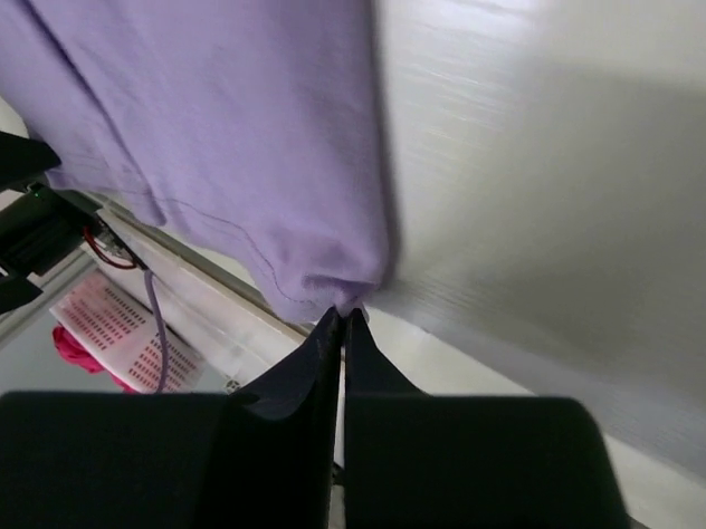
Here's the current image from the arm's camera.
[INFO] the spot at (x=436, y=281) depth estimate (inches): 4.8
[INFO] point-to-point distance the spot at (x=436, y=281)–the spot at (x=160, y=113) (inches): 4.0
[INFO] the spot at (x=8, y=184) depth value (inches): 9.8
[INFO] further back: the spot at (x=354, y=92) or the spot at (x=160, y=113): spot at (x=160, y=113)
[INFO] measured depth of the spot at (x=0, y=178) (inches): 9.7
